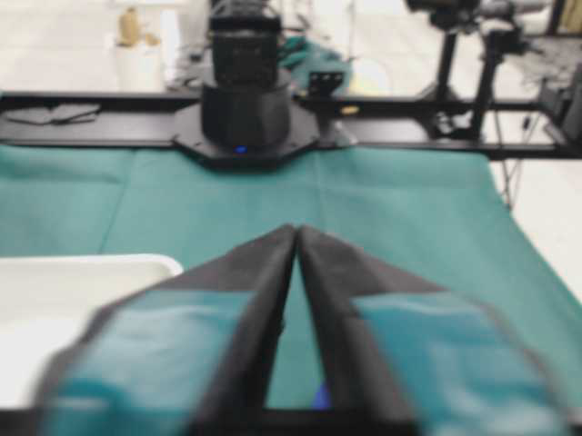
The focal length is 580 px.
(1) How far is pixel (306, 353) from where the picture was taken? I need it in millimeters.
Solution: 500 mm.
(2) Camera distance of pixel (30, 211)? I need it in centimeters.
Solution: 67.7 cm.
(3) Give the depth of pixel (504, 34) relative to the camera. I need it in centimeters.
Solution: 84.5 cm.
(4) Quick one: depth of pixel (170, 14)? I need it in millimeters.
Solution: 3348 mm.
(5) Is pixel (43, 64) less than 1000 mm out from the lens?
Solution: No.
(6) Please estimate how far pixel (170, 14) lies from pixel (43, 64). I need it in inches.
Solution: 30.5 in.
